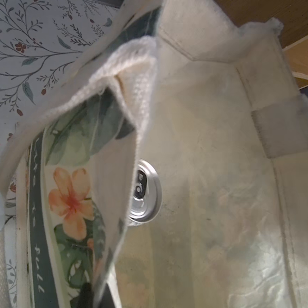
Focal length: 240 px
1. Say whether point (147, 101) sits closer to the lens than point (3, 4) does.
yes
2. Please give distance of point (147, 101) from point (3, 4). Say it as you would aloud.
thirty-six centimetres
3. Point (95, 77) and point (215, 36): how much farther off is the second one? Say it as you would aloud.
eleven centimetres
